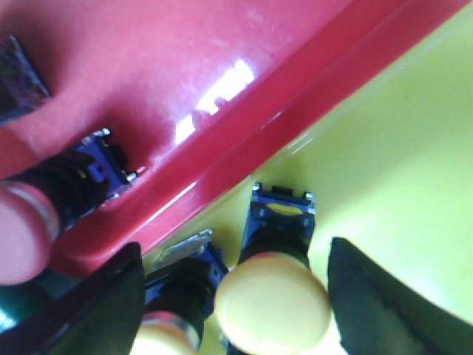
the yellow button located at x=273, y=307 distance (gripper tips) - 16 mm
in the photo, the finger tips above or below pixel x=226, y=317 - above
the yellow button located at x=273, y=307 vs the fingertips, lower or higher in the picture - lower
